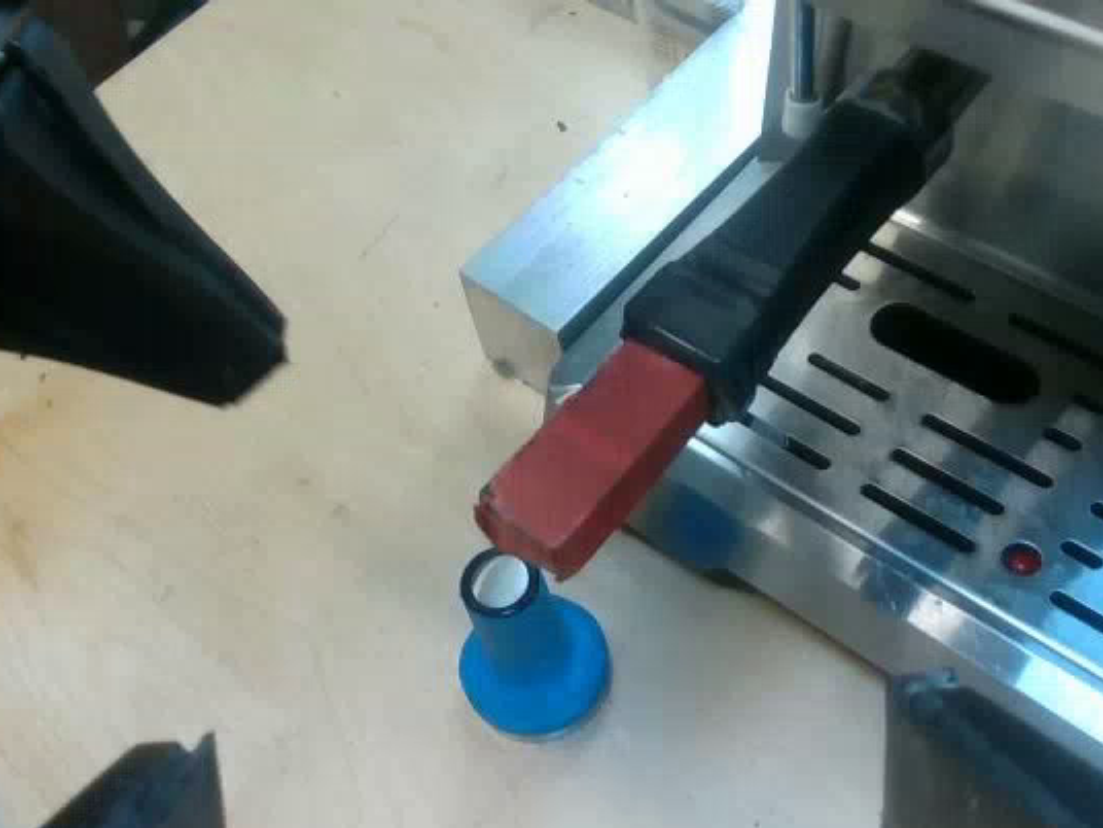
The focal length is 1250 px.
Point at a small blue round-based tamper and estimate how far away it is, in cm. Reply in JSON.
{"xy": [534, 656], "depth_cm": 39.3}
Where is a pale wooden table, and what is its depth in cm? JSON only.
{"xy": [252, 618], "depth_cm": 46.5}
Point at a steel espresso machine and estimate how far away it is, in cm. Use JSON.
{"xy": [951, 588], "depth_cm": 36.1}
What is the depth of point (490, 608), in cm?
36.9
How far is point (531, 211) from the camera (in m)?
0.474
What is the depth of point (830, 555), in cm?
37.6
